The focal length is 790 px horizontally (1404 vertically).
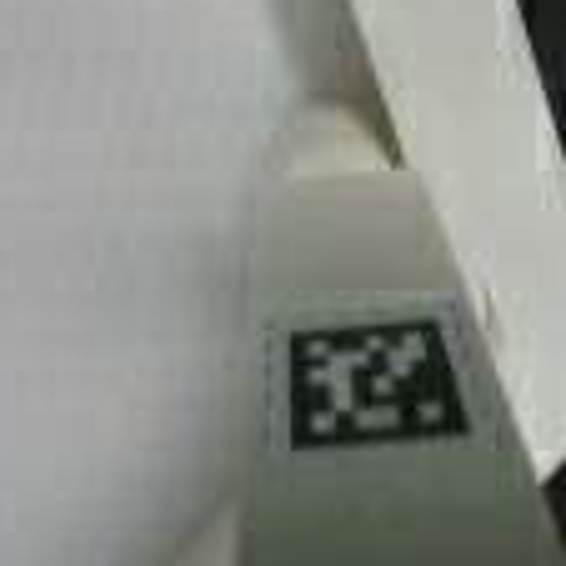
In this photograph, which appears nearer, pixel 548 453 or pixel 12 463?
pixel 548 453

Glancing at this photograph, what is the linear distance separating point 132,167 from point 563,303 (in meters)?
0.096

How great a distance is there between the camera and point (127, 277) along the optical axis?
186 mm

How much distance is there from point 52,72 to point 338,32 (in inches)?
2.47

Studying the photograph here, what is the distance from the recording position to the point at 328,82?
0.586ft

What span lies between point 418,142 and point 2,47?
0.297 ft

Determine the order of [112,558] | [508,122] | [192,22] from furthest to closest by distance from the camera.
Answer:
[112,558] → [192,22] → [508,122]

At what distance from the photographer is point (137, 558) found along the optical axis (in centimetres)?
19.7

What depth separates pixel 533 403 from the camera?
0.166 metres

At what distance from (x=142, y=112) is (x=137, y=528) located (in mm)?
57

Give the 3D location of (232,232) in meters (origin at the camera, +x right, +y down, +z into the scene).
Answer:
(-0.012, -0.007, 0.184)

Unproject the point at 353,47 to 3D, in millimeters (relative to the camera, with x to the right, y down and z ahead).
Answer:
(16, -30, 177)

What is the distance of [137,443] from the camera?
19.2cm

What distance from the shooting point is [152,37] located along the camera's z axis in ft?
0.580

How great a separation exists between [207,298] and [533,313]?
0.243ft

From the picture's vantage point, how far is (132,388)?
190mm

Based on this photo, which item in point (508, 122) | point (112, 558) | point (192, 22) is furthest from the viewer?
point (112, 558)

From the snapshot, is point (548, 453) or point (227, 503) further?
point (227, 503)

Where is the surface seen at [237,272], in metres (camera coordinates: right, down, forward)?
(-0.010, -0.001, 0.186)

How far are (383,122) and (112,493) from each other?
0.082 meters

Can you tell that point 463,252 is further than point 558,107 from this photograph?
No

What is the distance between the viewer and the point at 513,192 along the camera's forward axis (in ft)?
0.518

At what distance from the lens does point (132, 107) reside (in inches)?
7.06
